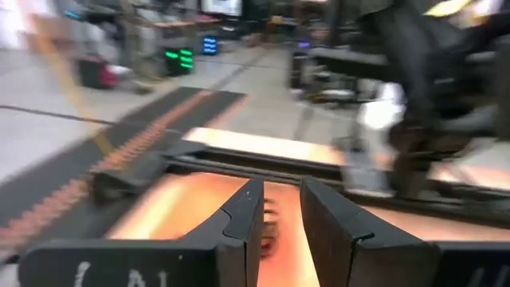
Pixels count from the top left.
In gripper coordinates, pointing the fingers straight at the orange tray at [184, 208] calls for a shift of 8.9 cm left and 10.3 cm down.
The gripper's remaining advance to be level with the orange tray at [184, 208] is 14.2 cm.
